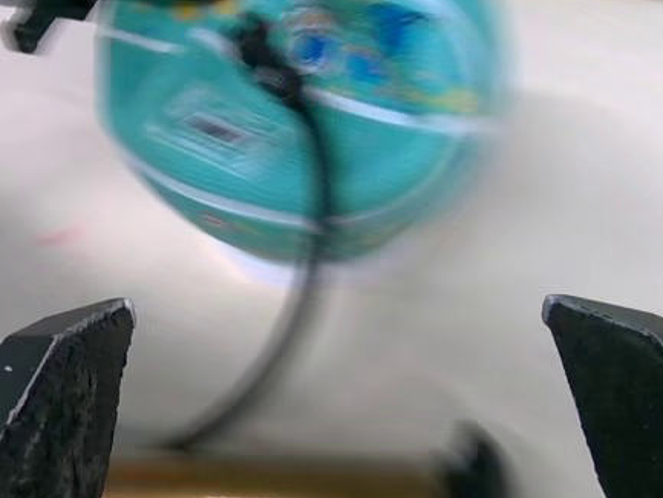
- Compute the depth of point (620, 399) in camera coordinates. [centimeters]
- The camera is separated from point (620, 399) by 8 centimeters.
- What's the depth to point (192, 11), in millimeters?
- Point (192, 11) appears at a camera distance of 269 millimeters.
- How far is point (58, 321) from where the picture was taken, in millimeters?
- The distance between the lens and point (58, 321) is 79 millimeters.
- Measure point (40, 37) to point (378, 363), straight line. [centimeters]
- The 3D distance between point (40, 37) and point (378, 363) comes to 20 centimeters.
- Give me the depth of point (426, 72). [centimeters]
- Point (426, 72) is at a depth of 22 centimeters.
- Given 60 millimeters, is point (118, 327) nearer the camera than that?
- no
